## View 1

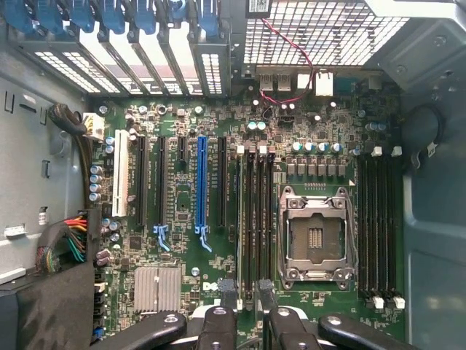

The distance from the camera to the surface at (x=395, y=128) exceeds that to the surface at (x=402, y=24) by 10.2 centimeters.
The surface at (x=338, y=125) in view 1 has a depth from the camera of 30.1 centimeters.
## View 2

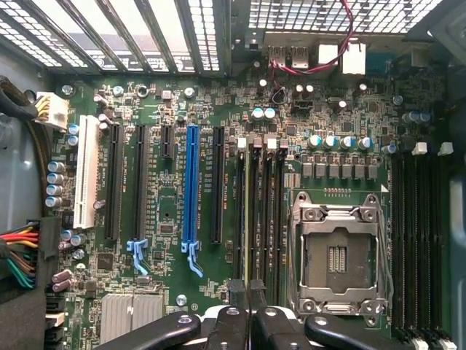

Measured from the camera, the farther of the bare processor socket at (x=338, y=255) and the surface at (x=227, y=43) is the bare processor socket at (x=338, y=255).
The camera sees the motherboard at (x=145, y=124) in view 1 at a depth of 30.1 centimeters.
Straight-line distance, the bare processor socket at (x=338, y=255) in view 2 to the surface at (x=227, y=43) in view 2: 17.7 centimeters.
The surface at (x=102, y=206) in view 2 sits 22.2 centimeters from the camera.
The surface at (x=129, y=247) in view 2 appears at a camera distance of 21.2 centimeters.
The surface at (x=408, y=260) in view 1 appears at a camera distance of 28.4 centimeters.
